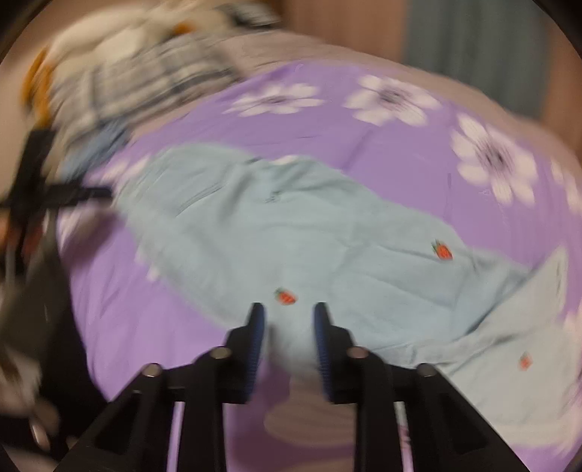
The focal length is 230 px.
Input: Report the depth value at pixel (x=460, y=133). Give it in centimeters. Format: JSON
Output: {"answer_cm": 33.7}
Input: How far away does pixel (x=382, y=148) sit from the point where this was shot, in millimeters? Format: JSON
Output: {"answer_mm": 339}
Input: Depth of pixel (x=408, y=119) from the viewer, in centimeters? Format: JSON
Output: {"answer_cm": 39.5}
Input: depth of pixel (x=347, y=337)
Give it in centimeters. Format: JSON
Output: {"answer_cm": 8.8}
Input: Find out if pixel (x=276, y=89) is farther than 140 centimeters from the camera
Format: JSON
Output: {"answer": false}
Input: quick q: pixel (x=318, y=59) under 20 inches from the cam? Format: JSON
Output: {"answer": false}
